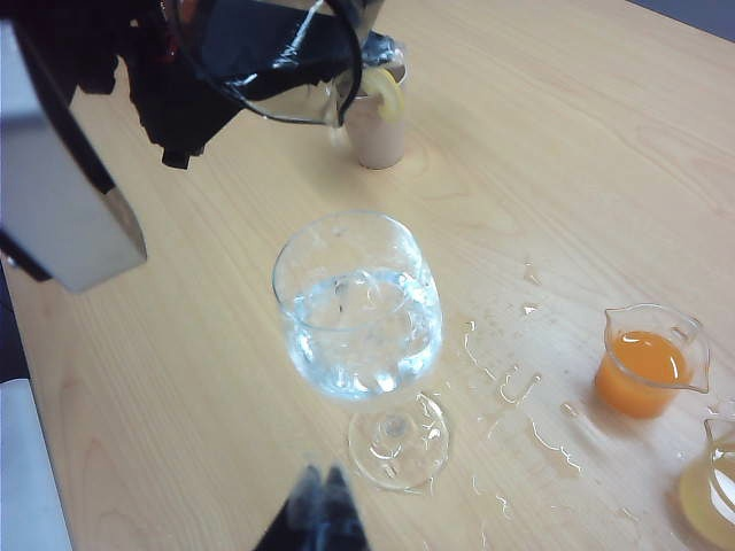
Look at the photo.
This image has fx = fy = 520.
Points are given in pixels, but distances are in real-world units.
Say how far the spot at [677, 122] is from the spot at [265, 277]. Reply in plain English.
Straight-line distance, the spot at [677, 122] to the spot at [265, 277]: 439 mm.

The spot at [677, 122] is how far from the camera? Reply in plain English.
The range from the camera to the spot at [677, 122] is 532 mm.

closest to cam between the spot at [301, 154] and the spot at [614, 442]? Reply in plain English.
Of the spot at [301, 154] and the spot at [614, 442], nearest the camera position is the spot at [614, 442].

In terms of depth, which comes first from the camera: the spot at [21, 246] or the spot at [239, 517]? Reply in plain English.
Of the spot at [21, 246] and the spot at [239, 517], the shallower in depth is the spot at [21, 246].

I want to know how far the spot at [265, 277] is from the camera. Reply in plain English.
In camera coordinates, the spot at [265, 277] has a depth of 484 mm.

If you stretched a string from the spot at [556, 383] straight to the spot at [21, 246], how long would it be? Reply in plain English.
The estimated distance from the spot at [21, 246] to the spot at [556, 383] is 354 mm.

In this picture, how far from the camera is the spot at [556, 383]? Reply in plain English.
The distance from the camera to the spot at [556, 383] is 384 mm.

